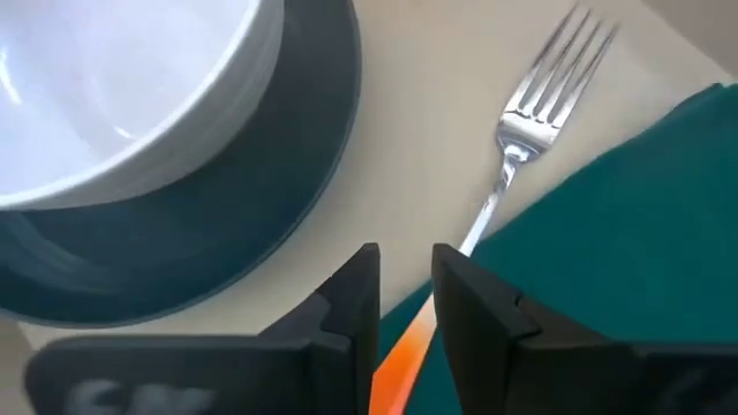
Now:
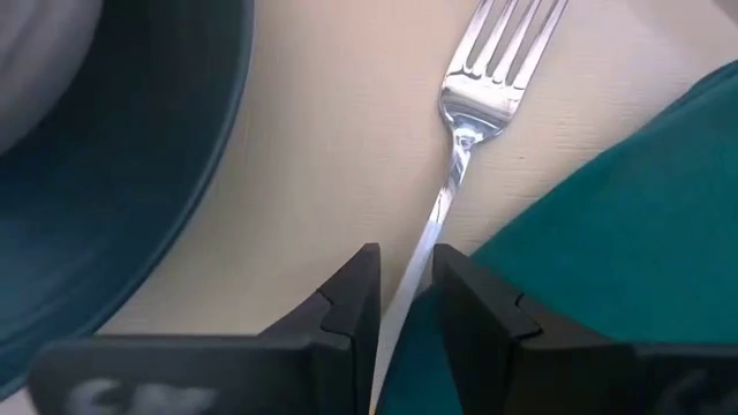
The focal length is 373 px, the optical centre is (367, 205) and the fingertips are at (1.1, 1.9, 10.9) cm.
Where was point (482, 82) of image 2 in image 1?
[529, 120]
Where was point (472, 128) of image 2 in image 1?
[518, 149]
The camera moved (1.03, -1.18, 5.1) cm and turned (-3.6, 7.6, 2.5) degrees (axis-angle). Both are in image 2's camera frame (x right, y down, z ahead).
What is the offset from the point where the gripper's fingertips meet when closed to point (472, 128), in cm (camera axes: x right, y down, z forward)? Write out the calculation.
In image 1: (518, 149)
Lens distortion: small, but the parallax is too slight for a reliable depth
Depth by eye ≈ 11.8 cm
Right of the camera = (x − centre x) × depth / focal length = (472 − 367) × 11.8 / 373 = 3.3 cm
Down from the camera = (y − centre y) × depth / focal length = (128 − 205) × 11.8 / 373 = -2.4 cm
Offset = (right, down, depth) − fingertips = (3.3, -2.4, 11.8) − (1.1, 1.9, 10.9) = (2.2, -4.3, 0.9) cm
Between the fingers? no
